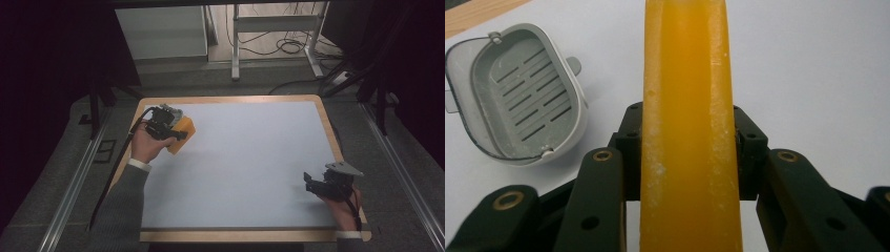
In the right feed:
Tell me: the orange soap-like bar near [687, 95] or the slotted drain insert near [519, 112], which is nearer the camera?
the orange soap-like bar
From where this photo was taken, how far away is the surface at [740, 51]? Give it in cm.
about 26.6 cm
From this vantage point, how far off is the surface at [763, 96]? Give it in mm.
about 252 mm
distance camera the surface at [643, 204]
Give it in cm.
about 7.3 cm
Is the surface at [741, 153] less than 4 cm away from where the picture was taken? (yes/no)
no
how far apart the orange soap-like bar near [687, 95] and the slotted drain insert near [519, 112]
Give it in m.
about 0.186 m
